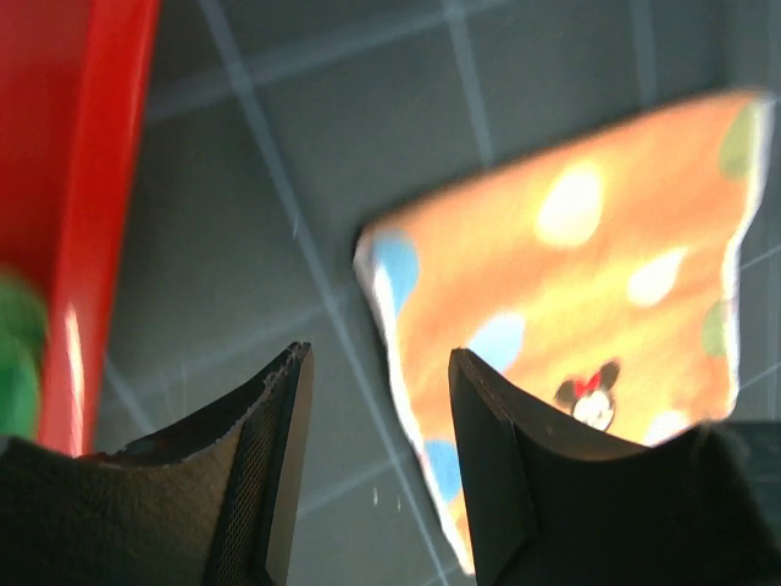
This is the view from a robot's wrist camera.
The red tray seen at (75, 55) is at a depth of seven inches.
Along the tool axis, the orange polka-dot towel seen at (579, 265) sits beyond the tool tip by four inches.
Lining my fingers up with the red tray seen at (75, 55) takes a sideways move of four inches to the left.
